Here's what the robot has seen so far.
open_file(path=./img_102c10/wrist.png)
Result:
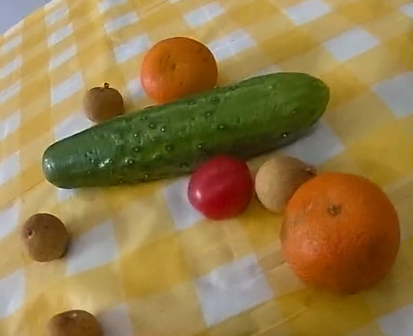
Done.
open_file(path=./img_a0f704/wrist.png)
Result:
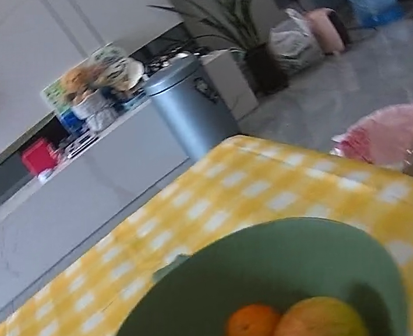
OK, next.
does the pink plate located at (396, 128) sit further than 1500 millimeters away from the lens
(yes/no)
No.
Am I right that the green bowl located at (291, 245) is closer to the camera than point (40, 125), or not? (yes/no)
Yes.
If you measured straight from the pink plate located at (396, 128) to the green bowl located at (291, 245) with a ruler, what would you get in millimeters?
687
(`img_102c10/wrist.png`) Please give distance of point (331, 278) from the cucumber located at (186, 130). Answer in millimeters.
97
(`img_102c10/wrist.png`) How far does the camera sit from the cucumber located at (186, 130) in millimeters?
207
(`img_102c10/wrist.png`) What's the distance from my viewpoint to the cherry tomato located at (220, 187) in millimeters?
195
